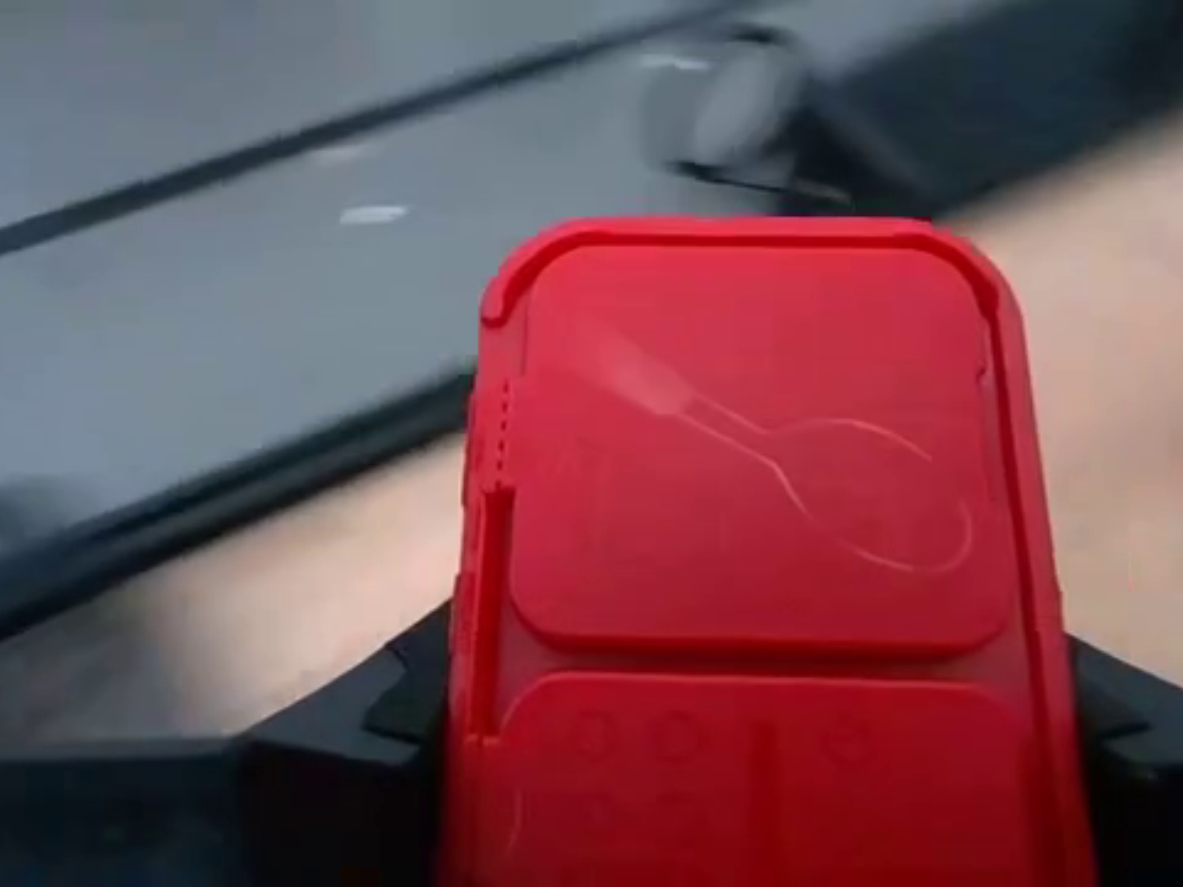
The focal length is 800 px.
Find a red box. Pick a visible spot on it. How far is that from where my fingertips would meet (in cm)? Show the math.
Where the fingertips would meet: at (696, 591), depth ≈ 11.0 cm
Red box: at (752, 543), depth ≈ 6.7 cm
Ahead = object depth − fingertip depth = 6.7 − 11.0 = -4.3 cm
Right of the fingertips ≈ 0.1 cm
Down from the fingertips ≈ -1.1 cm
Distance = √(ahead² + right² + down²) = √((-4.3)² + 0.1² + (-1.1)²) = 4.4 cm
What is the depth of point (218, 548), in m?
0.307
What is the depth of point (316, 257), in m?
1.294
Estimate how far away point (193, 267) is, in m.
1.271
